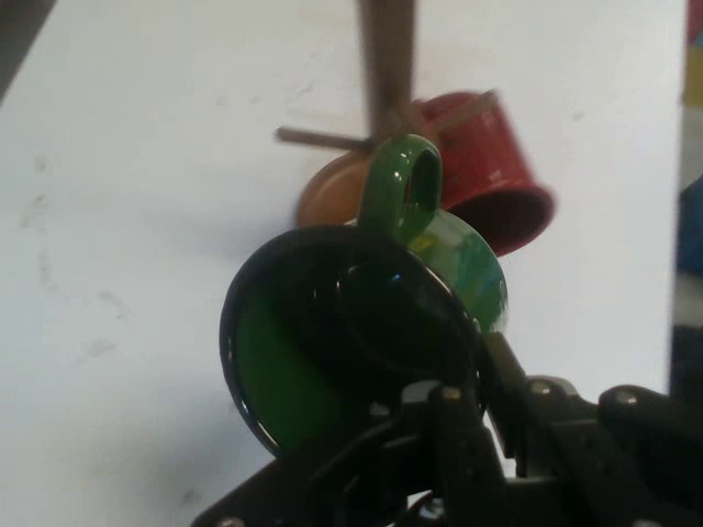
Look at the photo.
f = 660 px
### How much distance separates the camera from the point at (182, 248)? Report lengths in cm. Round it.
Depth: 54 cm.

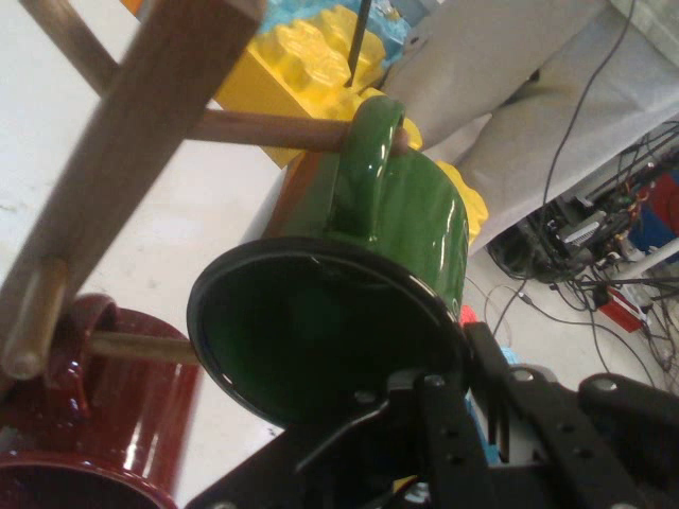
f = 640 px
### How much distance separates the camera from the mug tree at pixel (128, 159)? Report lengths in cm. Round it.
Depth: 18 cm.

